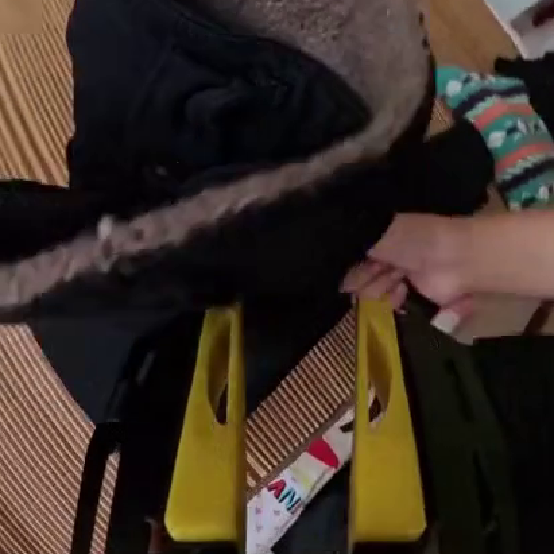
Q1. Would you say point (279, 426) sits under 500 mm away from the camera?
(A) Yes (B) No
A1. A

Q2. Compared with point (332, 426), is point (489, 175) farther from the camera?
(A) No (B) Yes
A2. B

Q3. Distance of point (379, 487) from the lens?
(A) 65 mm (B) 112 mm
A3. A

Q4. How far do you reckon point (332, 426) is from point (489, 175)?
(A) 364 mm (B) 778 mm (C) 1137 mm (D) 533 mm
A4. D

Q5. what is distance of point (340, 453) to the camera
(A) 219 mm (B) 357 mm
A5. B

